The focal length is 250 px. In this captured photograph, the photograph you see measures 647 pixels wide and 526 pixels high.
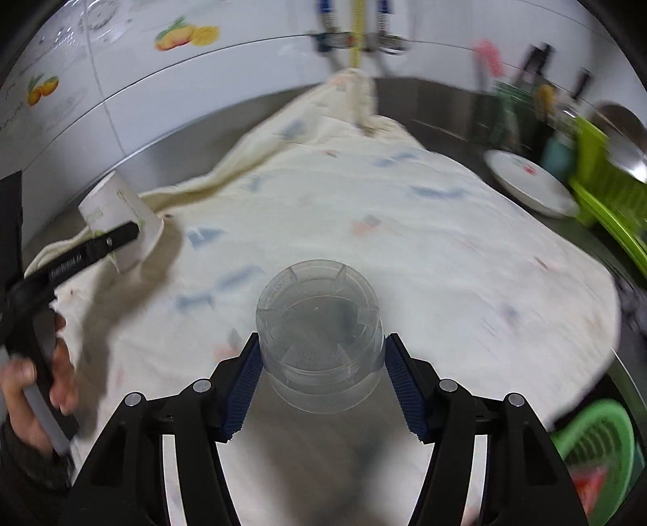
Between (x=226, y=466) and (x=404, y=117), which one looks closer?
(x=226, y=466)

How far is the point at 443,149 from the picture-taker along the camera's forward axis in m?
0.399

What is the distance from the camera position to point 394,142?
390mm

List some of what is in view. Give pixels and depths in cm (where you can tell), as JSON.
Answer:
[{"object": "green basket", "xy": [594, 441]}, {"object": "green dish rack", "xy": [606, 194]}, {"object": "paper cup", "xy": [117, 202], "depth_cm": 15.9}, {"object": "cloth", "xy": [404, 243], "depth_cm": 23.4}, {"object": "white plate", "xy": [530, 182]}, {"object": "clear plastic cup", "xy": [320, 319]}]

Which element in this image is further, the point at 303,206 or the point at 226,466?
the point at 303,206

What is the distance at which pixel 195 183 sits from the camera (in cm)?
29.9

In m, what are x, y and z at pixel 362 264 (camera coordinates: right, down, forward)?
(0.036, -0.010, 0.224)

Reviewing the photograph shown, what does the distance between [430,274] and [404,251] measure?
3.5 cm

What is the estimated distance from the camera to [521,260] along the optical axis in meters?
0.205

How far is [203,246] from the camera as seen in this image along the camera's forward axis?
0.265m

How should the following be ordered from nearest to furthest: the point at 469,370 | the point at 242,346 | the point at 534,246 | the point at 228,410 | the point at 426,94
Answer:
the point at 228,410 → the point at 469,370 → the point at 242,346 → the point at 534,246 → the point at 426,94

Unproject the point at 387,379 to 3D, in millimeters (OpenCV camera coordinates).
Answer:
(45, 72, 158)

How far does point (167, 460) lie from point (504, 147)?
76.2 centimetres

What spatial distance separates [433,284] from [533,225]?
0.198 metres

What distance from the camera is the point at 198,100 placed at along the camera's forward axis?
279 mm

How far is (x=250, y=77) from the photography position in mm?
300

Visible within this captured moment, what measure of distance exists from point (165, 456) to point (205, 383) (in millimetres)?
140

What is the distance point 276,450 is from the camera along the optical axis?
13.3cm
